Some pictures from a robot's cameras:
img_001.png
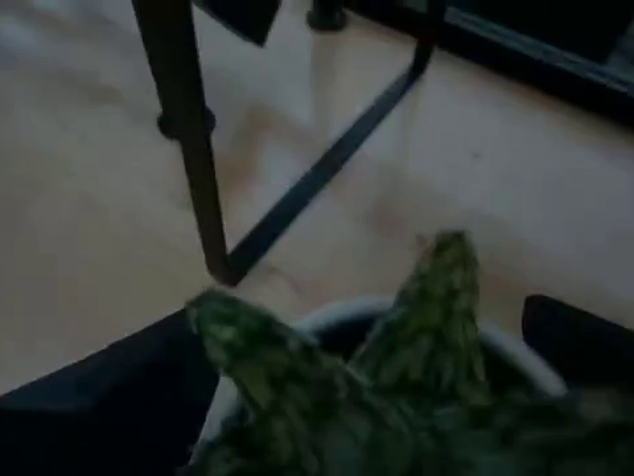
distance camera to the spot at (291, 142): 24.0 centimeters
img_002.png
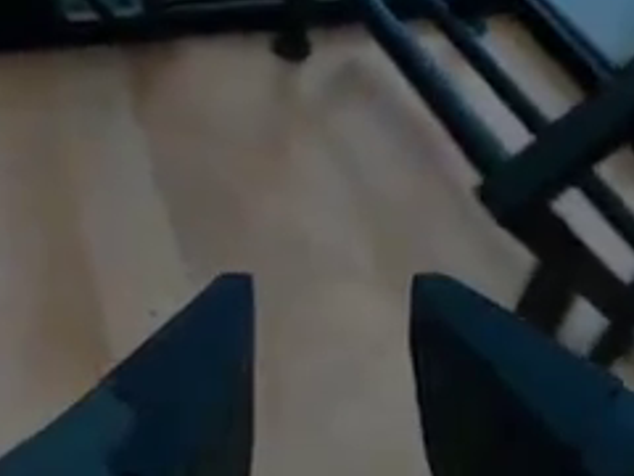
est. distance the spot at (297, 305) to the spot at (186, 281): 5.6 centimeters
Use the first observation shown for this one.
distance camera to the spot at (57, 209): 20.0 centimeters
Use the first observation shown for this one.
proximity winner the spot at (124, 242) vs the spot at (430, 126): the spot at (124, 242)
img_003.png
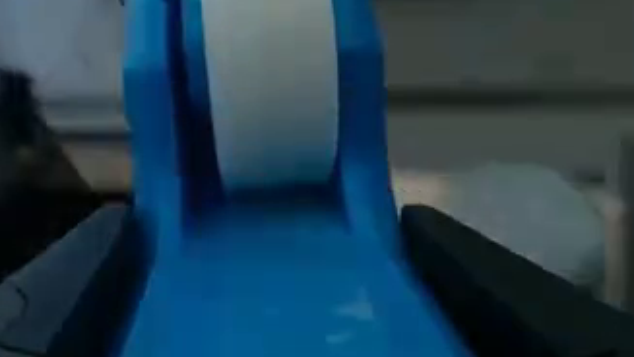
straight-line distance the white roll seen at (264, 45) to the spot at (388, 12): 186.8 centimeters
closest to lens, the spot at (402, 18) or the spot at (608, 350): the spot at (608, 350)
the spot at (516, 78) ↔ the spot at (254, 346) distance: 165.0 centimeters
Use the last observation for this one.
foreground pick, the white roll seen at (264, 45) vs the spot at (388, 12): the white roll seen at (264, 45)
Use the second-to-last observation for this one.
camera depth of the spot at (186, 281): 42.1 centimeters
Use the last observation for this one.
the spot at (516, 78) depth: 162.6 centimeters
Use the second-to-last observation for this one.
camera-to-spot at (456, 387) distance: 9.0 centimeters
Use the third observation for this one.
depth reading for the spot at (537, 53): 166.4 centimeters
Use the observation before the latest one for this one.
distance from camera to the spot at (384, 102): 54.8 centimeters
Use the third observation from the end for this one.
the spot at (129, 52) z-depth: 28.3 centimeters
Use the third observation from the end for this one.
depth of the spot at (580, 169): 24.0 centimeters
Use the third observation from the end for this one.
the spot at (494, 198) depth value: 22.2 centimeters
